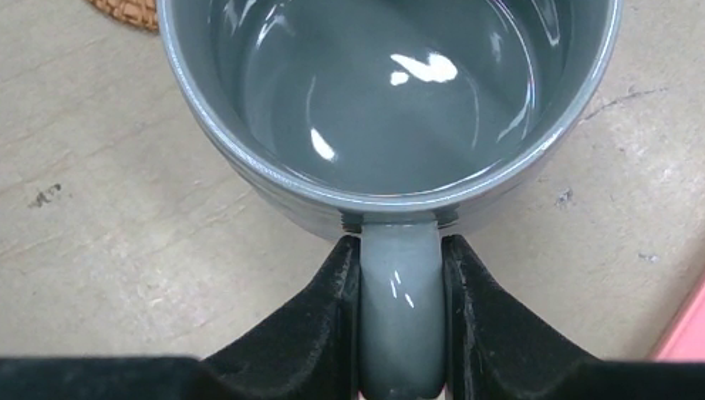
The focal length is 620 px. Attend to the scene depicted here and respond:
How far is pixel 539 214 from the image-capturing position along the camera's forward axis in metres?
0.22

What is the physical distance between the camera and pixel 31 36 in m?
0.25

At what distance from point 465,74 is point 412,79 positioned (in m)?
0.01

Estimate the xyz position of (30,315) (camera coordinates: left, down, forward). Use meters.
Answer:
(0.120, 0.043, 0.244)

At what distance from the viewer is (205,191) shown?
23.8 cm

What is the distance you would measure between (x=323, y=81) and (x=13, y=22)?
0.15m

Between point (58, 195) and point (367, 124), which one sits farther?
point (58, 195)

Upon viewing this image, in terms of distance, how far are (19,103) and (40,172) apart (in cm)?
2.9

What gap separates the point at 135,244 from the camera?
240 millimetres

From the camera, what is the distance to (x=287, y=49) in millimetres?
167

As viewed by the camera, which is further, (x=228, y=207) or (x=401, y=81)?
(x=228, y=207)

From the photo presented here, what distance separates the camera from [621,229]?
0.718 feet

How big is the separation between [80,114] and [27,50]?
0.03 meters

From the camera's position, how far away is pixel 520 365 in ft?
0.24

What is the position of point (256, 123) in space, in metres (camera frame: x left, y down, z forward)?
(0.025, -0.020, 0.164)

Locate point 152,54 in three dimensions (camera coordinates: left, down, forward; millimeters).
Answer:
(76, -56, 244)

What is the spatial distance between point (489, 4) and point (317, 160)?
0.205ft

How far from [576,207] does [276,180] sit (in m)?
0.14

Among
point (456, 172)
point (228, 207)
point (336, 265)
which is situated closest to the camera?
point (336, 265)

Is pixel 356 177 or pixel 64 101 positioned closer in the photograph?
pixel 356 177

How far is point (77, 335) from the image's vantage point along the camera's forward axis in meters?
0.24

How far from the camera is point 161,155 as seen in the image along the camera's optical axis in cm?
24.1

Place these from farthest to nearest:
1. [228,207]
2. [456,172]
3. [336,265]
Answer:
[228,207] → [456,172] → [336,265]
